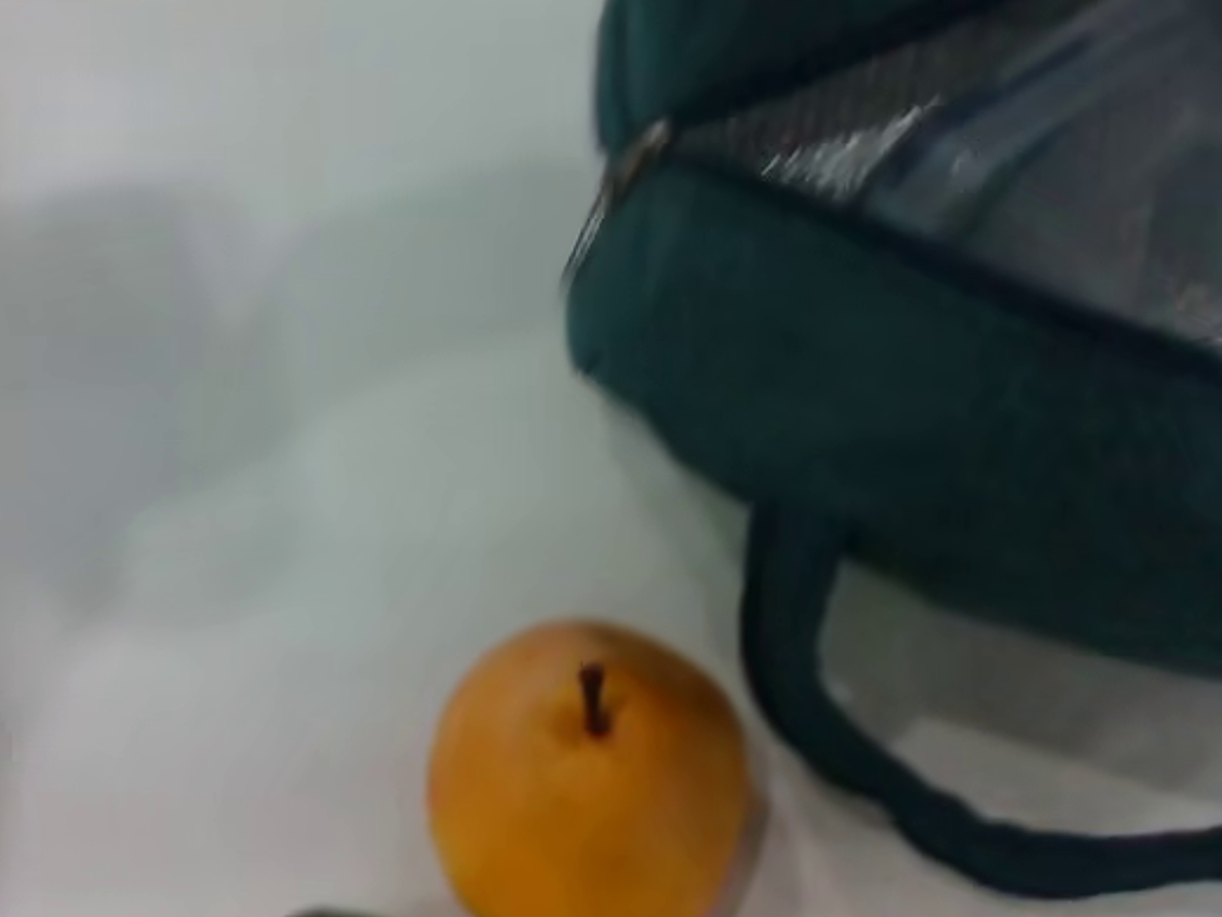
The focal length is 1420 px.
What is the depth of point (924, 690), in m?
0.356
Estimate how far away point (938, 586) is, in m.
0.346
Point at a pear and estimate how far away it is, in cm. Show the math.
Pixel: (588, 793)
Edges: (443, 710), (731, 877)
Apparent span = sqrt((731 - 443)**2 + (877 - 710)**2) = 333 px
Real span ~ 7.2 cm
Distance = focal length * real span / apparent span = 1420 * 7.2 / 333 = 30.7 cm
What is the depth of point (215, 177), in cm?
46.2
